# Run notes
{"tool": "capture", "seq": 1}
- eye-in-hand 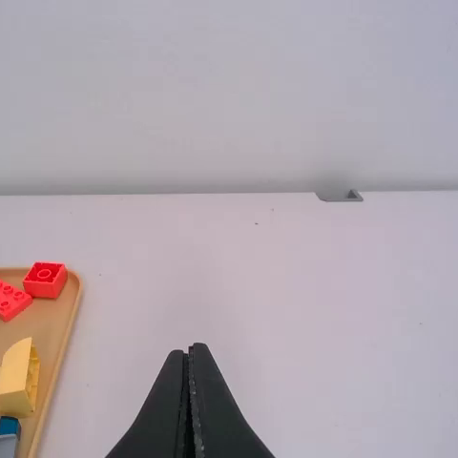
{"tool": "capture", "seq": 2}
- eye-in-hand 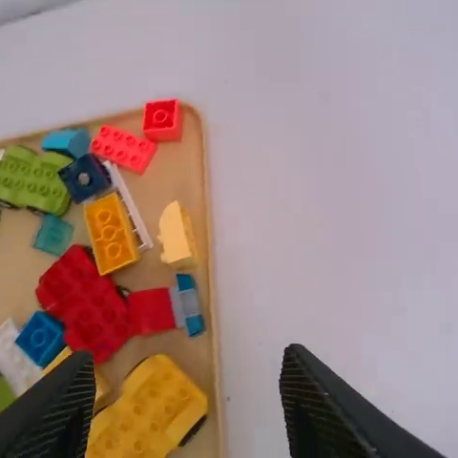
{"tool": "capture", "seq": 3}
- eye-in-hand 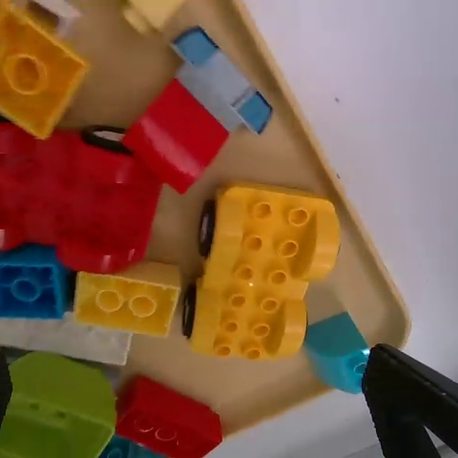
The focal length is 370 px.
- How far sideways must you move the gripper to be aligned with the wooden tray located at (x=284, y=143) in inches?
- 1.8 inches to the right
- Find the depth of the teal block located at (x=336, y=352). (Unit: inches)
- 8.1 inches
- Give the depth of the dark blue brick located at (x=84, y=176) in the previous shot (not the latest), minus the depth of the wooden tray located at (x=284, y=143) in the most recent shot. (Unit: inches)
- 5.6 inches
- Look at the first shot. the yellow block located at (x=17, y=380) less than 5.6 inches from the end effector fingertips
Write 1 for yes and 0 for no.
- 0
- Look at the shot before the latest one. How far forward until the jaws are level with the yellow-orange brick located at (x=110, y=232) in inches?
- 8.2 inches
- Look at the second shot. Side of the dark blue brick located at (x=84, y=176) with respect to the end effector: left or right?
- left
